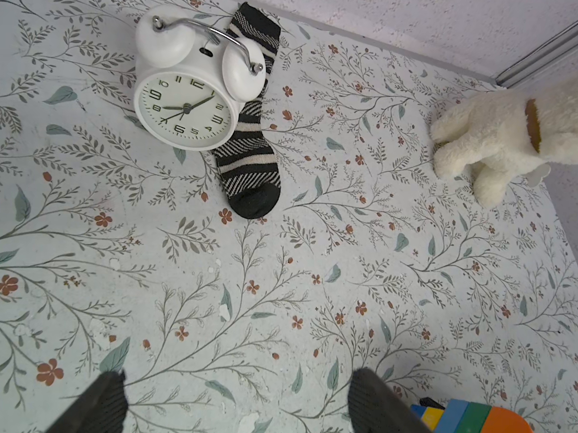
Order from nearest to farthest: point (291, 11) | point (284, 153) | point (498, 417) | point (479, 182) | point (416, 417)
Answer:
1. point (416, 417)
2. point (498, 417)
3. point (284, 153)
4. point (291, 11)
5. point (479, 182)

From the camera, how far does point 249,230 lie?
14.05 inches

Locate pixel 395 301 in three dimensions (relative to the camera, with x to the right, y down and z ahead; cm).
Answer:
(13.2, 10.2, 43.2)

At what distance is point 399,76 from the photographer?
595 millimetres

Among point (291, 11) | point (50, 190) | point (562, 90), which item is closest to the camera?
point (50, 190)

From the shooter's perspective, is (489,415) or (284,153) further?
(284,153)

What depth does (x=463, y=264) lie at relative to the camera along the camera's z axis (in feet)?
1.711

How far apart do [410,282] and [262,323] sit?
0.741ft

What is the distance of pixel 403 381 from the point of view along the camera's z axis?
402mm

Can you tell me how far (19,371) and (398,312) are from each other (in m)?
0.402

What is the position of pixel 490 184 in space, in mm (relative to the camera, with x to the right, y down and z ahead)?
(330, -51, 581)

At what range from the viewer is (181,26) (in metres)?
0.232

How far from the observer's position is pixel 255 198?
0.360m

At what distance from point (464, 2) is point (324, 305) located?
575mm

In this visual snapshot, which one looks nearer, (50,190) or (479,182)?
(50,190)

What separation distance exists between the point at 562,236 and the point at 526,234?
11.4 cm

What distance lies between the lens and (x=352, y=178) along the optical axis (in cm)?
46.2

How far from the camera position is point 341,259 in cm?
40.9

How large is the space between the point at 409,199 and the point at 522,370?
0.915 feet

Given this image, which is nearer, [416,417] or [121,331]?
[416,417]

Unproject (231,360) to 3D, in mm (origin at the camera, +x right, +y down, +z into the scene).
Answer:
(-59, 132, 307)

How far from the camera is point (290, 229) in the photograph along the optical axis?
385mm

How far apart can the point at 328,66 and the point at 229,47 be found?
29.1 centimetres
